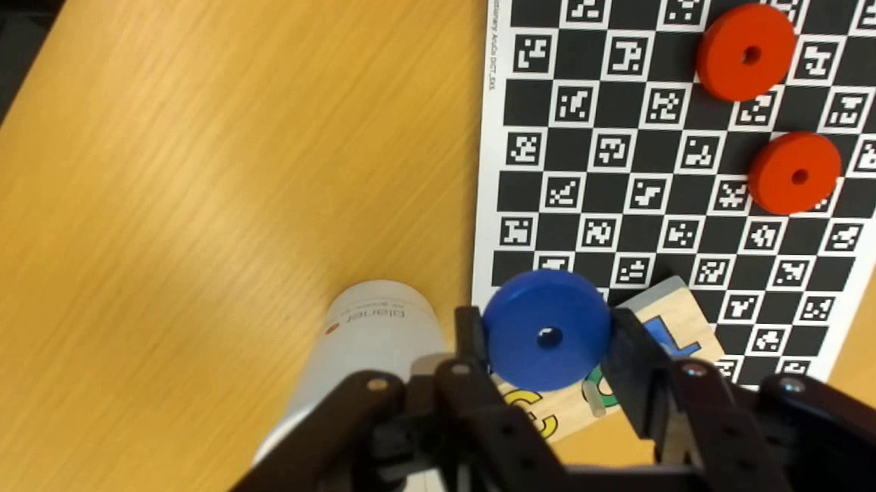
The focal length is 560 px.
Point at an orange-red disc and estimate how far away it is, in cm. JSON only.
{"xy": [746, 49], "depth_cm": 22.8}
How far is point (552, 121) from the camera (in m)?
0.244
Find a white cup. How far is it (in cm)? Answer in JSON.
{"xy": [379, 333], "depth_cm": 22.3}
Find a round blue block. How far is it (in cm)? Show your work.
Pixel: (548, 312)
Edges: (538, 270), (558, 388)
Size in the image = sqrt((558 - 538)^2 + (388 - 270)^2) = 120 px
Physical size: about 3.7 cm
Distance from the camera = focal length * physical size / size in the image = 560 * 3.7 / 120 = 17.3 cm
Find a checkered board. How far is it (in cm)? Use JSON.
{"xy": [618, 151], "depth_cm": 25.0}
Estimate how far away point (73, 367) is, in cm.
29.1
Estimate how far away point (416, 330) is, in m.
0.233
